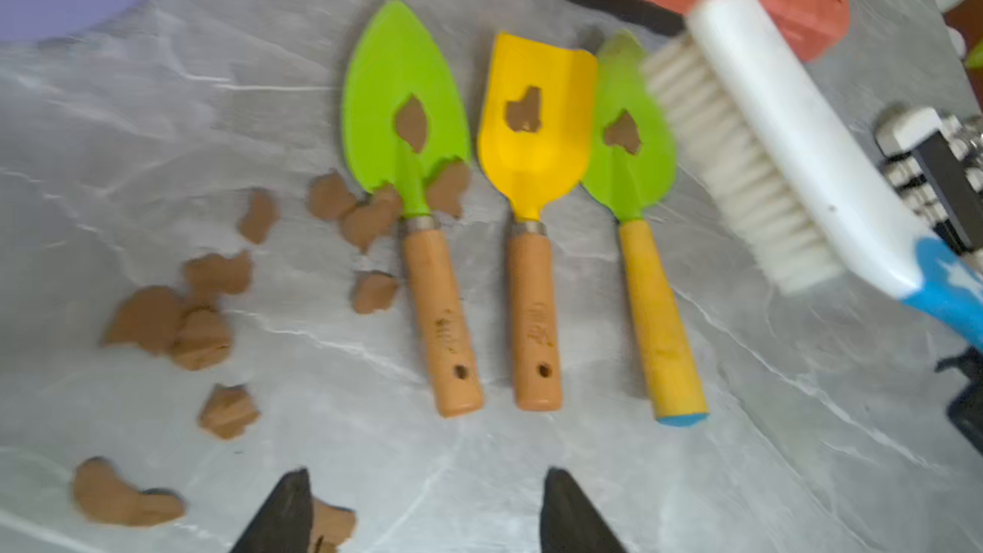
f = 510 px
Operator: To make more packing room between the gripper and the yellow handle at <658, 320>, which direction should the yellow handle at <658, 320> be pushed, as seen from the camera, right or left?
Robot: right
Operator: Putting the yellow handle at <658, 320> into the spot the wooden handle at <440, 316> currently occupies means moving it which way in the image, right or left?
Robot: left
